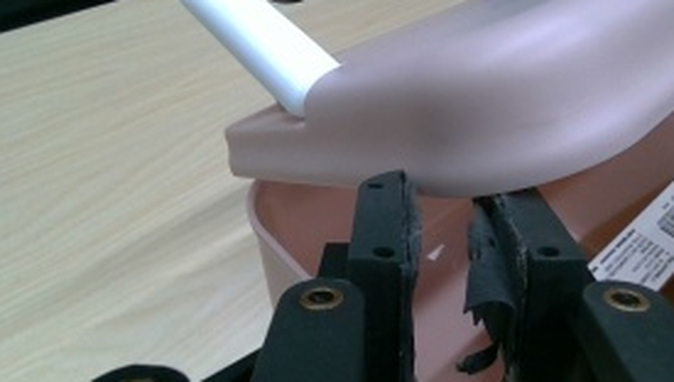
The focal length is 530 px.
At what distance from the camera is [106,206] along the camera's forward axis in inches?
14.94

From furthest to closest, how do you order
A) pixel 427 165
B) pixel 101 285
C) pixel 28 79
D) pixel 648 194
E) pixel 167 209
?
pixel 28 79 → pixel 167 209 → pixel 101 285 → pixel 648 194 → pixel 427 165

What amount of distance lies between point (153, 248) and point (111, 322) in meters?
0.053

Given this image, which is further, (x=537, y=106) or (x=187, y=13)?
(x=187, y=13)

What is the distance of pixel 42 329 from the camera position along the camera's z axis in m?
0.318

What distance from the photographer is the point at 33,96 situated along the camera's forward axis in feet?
1.514

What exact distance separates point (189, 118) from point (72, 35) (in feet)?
0.573

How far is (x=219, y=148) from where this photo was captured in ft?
1.378

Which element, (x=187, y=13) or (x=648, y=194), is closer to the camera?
(x=648, y=194)

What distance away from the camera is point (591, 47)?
7.9cm

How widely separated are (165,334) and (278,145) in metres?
0.201

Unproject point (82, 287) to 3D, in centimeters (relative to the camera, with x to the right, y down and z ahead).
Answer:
(-15.0, 5.8, 33.6)

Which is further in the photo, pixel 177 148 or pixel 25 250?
pixel 177 148

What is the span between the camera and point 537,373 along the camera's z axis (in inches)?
2.90

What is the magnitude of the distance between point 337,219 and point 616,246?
13.4 centimetres

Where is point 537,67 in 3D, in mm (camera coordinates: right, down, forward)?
(30, -19, 77)

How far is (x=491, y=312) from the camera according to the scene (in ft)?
0.248

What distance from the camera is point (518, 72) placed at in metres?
0.077

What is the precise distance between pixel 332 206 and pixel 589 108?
0.630 ft

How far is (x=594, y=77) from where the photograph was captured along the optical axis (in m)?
0.078

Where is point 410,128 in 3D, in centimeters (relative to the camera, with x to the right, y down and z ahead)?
(1.4, -1.2, 10.0)

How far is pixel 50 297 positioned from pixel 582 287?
333 mm

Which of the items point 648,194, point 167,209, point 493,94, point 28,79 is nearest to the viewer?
point 493,94
